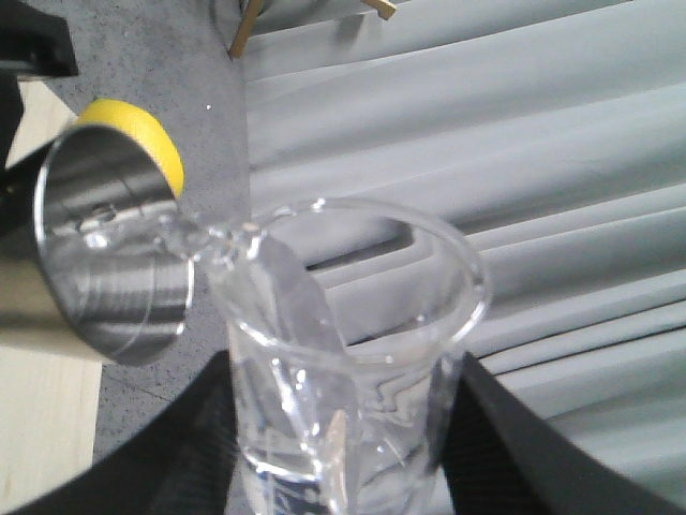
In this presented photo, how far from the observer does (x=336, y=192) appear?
2.560ft

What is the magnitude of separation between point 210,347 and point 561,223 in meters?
0.430

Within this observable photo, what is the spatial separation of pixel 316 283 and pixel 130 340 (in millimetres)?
41

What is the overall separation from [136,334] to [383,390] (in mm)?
63

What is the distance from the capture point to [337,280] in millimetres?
169

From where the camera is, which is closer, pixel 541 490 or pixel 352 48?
pixel 541 490

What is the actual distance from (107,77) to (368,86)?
1.471ft

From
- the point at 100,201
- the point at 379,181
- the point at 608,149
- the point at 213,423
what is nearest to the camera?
the point at 213,423

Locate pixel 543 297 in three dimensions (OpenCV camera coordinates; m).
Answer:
(0.242, 0.064, 0.649)

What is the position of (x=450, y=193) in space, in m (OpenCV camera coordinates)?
(0.138, -0.070, 0.703)

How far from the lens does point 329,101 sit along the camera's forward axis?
2.740 ft

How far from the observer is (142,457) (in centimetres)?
7.4

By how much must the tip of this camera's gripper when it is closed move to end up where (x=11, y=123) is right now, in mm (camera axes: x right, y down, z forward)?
(-96, -67, 34)

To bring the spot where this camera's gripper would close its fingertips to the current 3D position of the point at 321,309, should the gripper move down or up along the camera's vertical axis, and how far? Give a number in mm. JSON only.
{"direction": "up", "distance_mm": 18}

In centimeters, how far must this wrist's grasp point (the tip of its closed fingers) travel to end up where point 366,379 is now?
5.0

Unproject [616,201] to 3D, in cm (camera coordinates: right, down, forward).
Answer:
(32.2, -5.3, 63.2)

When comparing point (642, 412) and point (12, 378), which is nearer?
point (12, 378)

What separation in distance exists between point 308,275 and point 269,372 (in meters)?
0.049

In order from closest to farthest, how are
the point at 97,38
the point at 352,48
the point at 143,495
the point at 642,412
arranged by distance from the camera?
the point at 143,495 → the point at 97,38 → the point at 642,412 → the point at 352,48

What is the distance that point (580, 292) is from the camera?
24.96 inches

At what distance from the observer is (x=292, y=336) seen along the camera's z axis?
0.100 meters

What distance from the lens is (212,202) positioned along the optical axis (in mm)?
640

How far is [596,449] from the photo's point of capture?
53.6 cm

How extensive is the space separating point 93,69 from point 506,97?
0.575m

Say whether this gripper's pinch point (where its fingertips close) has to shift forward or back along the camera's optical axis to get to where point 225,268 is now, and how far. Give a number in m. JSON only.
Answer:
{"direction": "back", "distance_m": 0.029}

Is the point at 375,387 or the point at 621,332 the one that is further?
the point at 621,332

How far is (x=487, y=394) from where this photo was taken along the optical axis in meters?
0.092
